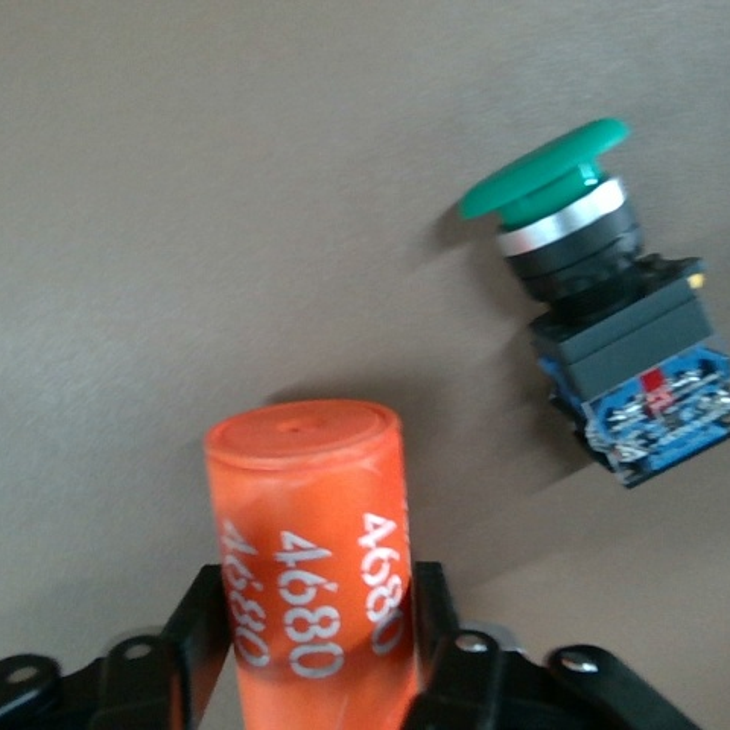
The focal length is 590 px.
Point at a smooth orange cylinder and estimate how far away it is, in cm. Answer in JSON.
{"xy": [306, 475], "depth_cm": 12.0}
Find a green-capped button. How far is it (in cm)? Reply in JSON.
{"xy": [554, 175], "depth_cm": 12.5}
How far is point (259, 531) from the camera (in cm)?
12.5
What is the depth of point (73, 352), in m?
0.16
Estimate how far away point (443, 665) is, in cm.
10.8
